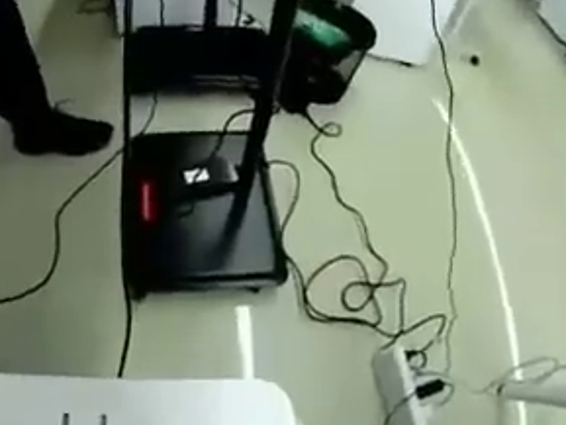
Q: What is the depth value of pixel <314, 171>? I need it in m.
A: 1.187 meters
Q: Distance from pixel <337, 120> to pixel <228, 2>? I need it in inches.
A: 23.2 inches
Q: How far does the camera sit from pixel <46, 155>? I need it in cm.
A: 103.2 centimeters
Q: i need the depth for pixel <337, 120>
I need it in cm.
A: 133.0 centimeters
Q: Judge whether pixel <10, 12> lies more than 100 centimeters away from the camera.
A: No
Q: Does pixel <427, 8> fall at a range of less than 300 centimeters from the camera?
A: Yes
